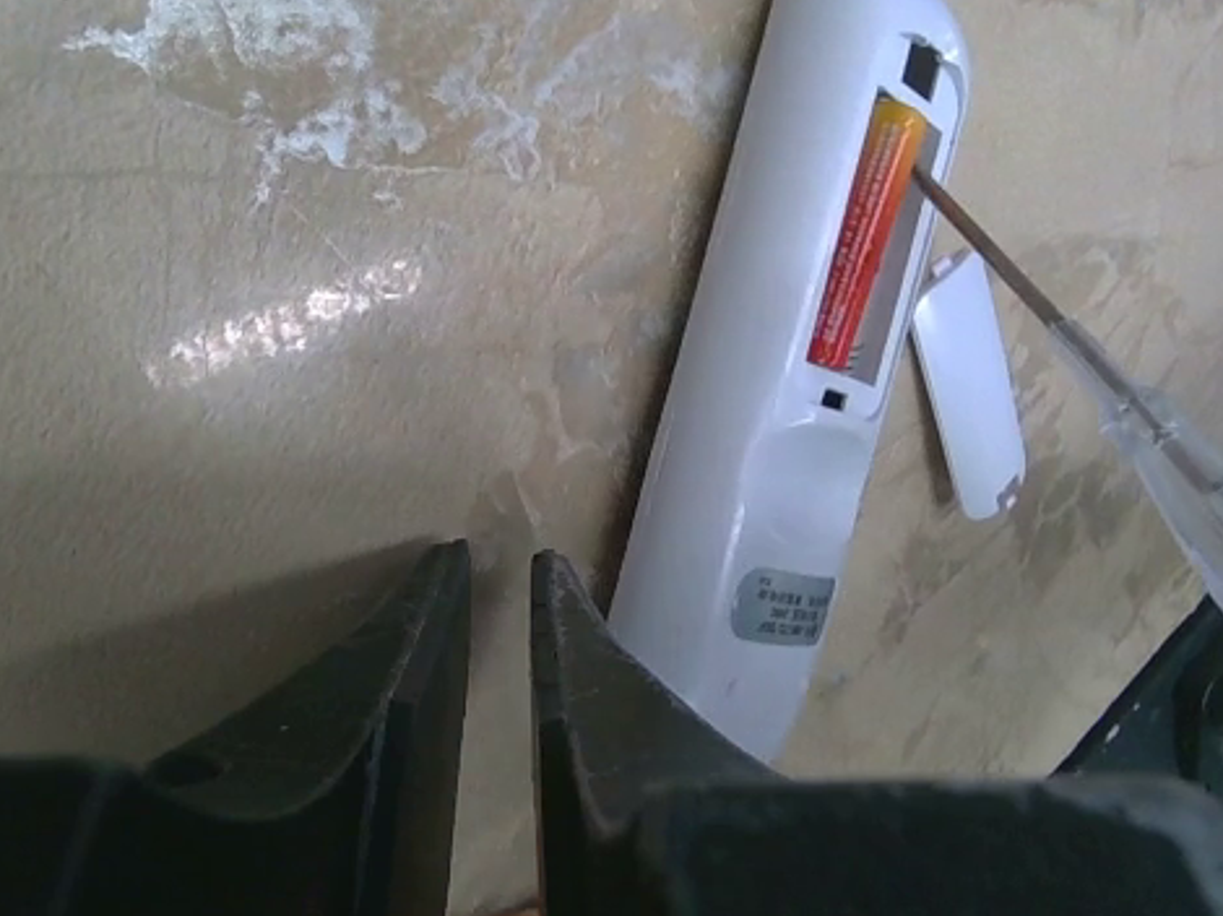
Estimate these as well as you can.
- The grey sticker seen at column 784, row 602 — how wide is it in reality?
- 1.2 centimeters
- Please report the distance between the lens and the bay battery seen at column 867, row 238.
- 16.3 centimeters
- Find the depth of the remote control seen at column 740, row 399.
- 16.0 centimeters
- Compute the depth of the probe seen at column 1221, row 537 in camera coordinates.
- 12.2 centimeters
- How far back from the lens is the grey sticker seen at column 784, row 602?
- 16.9 centimeters
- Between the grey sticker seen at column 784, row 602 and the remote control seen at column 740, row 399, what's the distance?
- 3.6 centimeters
